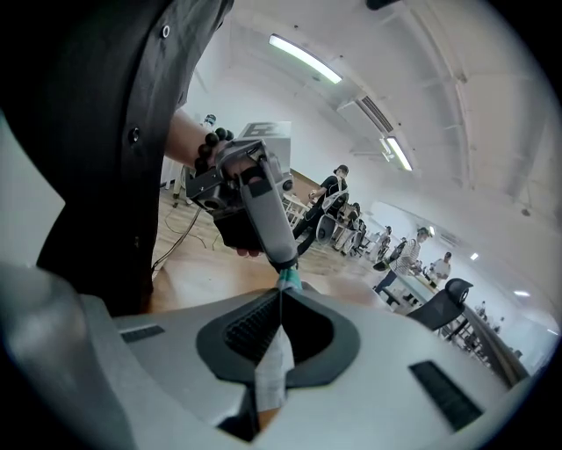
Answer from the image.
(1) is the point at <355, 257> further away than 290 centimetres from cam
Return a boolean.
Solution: true
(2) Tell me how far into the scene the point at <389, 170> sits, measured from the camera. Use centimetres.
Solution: It's 363.3 centimetres away.
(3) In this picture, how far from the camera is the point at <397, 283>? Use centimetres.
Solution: I'd say 156.4 centimetres.
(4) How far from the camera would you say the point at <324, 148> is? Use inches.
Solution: Approximately 123.9 inches.
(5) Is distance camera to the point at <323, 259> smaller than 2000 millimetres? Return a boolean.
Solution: false
